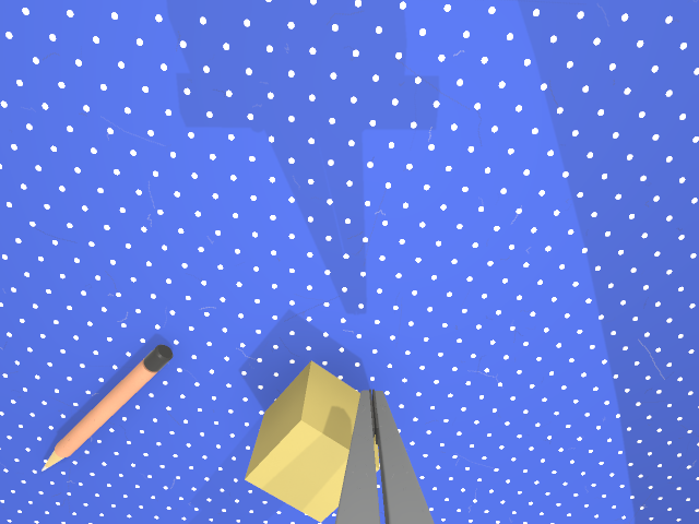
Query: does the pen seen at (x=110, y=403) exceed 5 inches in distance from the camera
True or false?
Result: true
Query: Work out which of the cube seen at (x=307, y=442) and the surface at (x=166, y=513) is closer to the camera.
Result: the cube seen at (x=307, y=442)
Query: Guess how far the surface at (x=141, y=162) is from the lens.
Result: 6.8 inches
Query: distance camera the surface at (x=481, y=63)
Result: 6.3 inches
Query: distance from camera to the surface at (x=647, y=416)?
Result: 8.6 inches
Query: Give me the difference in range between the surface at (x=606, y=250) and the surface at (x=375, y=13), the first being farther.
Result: 1.3 inches
